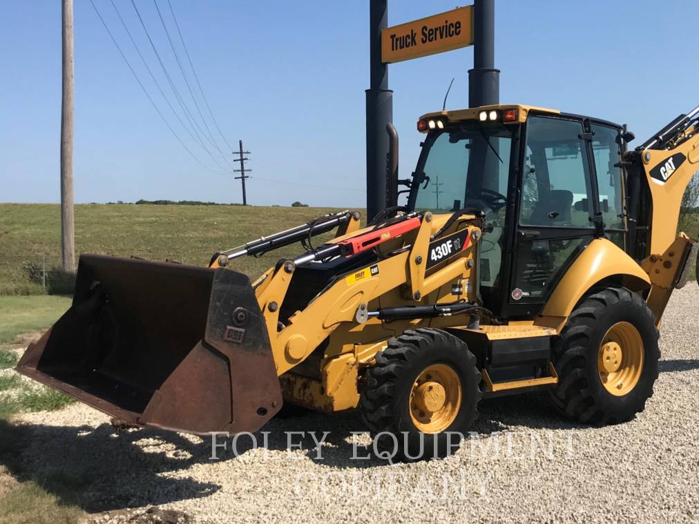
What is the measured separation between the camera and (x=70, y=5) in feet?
53.1

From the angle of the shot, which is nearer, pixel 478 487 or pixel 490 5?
pixel 478 487

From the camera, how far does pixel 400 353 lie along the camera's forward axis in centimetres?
560

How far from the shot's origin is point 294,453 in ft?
20.0

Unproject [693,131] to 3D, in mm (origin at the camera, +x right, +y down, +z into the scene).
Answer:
(3759, -1428, 8328)

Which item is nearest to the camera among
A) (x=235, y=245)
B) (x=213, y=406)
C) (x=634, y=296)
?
(x=213, y=406)

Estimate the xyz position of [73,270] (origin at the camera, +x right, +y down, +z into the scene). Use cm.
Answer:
(-606, 19, 1717)

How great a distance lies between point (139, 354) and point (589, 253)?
3972mm

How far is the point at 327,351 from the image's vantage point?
5.87m

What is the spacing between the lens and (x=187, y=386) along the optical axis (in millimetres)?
4741

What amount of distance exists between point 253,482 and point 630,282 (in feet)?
13.5

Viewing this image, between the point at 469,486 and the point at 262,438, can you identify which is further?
the point at 262,438

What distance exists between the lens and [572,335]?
6531mm

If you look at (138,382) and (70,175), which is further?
(70,175)

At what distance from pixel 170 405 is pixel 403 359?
68.8 inches

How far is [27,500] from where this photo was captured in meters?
4.93

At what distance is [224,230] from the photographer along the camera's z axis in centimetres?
4005

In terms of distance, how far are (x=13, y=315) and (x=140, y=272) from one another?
8964 millimetres

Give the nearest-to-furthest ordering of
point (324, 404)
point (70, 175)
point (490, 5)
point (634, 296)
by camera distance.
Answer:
point (324, 404) < point (634, 296) < point (490, 5) < point (70, 175)

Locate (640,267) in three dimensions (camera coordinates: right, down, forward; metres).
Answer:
(2.93, 0.06, 7.67)

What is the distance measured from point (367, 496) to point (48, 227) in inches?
1465

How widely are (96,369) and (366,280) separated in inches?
90.9

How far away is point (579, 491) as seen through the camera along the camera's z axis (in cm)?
510
